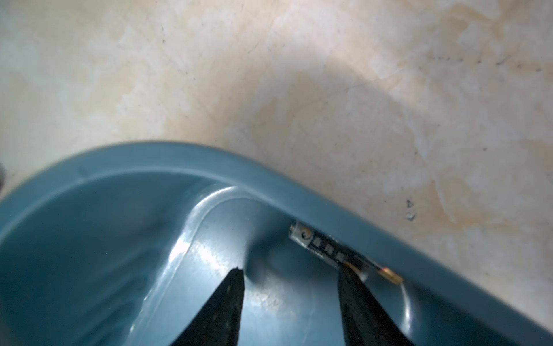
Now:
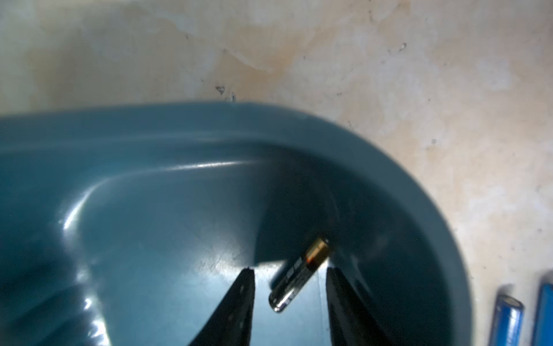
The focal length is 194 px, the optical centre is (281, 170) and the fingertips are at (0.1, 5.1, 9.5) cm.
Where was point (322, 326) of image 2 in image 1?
out of view
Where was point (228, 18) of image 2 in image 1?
[452, 164]
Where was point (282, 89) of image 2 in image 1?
[450, 238]
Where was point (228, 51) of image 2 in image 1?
[435, 184]
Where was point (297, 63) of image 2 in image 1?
[474, 229]
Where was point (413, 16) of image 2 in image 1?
out of view
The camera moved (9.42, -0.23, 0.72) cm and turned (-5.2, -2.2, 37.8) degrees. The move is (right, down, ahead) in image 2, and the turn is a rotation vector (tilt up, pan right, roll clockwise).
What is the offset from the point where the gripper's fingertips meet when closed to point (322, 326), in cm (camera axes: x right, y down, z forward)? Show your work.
Same point in image 1: out of view, so can't triangulate
Depth by eye ~ 11.5 cm
Right of the camera ~ 2.4 cm
Down from the camera ~ 8.7 cm
From the fingertips = (right, down, depth) - fingertips = (2.4, 8.7, 11.5) - (0.1, 5.1, 9.5) = (2.3, 3.6, 2.0) cm
Would closing now pinch that exact spot? no
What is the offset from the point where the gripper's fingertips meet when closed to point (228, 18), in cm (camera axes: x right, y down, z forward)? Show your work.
Same point in image 1: (452, 164)
Lens distortion: small
With the camera's turn undone = (452, 164) rotated by (5.2, 2.2, -37.8) degrees = (423, 34)
Shift in x = 423 - 228 = 195 px
Pixels from centre = 423 - 281 = 142 px
Depth = (focal length * move right - pixels from centre * move ahead) / shift = (194 * 9.42 - 142 * 0.72) / 195 = (1827.48 - 102.24) / 195 = 1725.24 / 195 = 8.8 cm
Right of the camera ~ -2.5 cm
Down from the camera ~ -6.4 cm
From the fingertips = (right, down, depth) - fingertips = (-2.5, -6.4, 8.8) - (0.1, 5.1, 9.5) = (-2.6, -11.5, -0.7) cm
Would closing now pinch that exact spot? no
